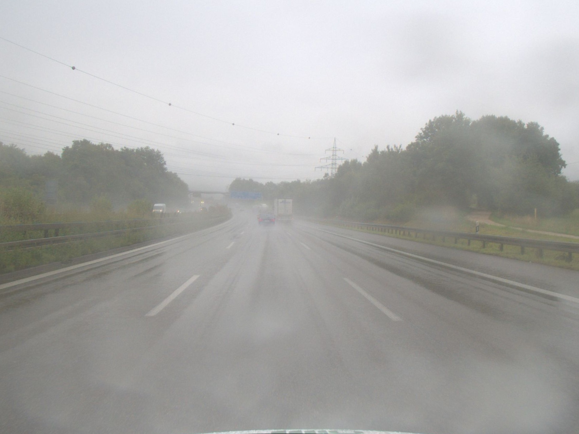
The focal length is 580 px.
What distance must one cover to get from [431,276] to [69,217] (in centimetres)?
2279

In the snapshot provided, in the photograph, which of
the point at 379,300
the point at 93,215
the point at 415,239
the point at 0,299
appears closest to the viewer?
the point at 379,300

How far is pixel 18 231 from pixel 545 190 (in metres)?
63.6

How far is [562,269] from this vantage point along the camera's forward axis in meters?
17.7

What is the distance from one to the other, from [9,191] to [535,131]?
240ft

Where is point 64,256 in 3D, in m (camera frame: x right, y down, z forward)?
(-6.98, 1.16, 18.13)

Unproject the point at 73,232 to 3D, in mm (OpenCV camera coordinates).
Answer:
(-7575, 510, 20468)

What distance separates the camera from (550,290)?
40.5ft

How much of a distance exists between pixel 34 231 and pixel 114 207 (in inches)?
585

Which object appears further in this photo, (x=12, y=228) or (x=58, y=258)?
(x=58, y=258)

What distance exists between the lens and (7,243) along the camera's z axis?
49.0ft

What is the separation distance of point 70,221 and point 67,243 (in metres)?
4.97

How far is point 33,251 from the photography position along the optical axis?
1609cm

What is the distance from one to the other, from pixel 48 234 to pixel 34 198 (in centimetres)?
317

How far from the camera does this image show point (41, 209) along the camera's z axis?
21564 millimetres

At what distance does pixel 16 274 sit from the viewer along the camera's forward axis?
1434 centimetres

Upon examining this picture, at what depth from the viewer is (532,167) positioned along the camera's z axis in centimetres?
6785

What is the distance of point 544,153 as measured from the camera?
7799 centimetres

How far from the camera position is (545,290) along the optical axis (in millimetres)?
12509

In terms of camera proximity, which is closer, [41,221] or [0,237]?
[0,237]

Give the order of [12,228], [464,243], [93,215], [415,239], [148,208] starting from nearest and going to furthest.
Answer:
[12,228], [93,215], [464,243], [415,239], [148,208]

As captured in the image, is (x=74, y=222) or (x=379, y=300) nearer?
(x=379, y=300)

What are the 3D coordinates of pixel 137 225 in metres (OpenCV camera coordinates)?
(-7.93, 0.43, 30.38)
